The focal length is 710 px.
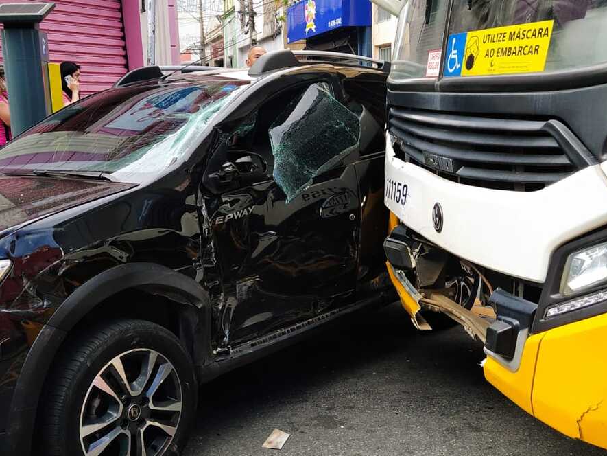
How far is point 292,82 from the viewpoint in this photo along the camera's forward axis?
367 cm

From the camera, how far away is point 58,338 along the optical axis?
2465mm

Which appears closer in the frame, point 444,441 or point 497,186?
point 497,186

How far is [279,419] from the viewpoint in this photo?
345 cm

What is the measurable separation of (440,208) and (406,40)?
1159 millimetres

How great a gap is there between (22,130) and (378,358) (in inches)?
113

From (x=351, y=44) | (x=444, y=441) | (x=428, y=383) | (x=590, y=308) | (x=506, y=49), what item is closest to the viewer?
(x=590, y=308)

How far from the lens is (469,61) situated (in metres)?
2.79

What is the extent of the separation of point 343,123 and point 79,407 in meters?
2.10

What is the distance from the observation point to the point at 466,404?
3550 millimetres

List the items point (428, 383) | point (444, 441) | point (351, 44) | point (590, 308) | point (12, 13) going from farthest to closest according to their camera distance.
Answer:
point (351, 44) → point (12, 13) → point (428, 383) → point (444, 441) → point (590, 308)

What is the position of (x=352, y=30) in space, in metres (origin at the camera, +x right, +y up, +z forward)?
(1.49, 6.03, 21.85)

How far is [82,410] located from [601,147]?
1.95 m

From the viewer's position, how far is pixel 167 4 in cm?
1046

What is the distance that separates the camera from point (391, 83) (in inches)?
142

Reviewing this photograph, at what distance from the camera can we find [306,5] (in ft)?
80.3

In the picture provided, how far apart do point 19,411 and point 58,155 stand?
1.48m

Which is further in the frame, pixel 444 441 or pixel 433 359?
pixel 433 359

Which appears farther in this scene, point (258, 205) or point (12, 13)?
point (12, 13)

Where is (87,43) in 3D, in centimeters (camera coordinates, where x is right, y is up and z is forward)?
(-290, 247, 955)

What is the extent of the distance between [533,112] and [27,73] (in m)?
3.69

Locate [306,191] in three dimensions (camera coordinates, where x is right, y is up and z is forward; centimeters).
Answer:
(1, 18, 357)

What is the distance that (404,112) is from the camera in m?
3.31
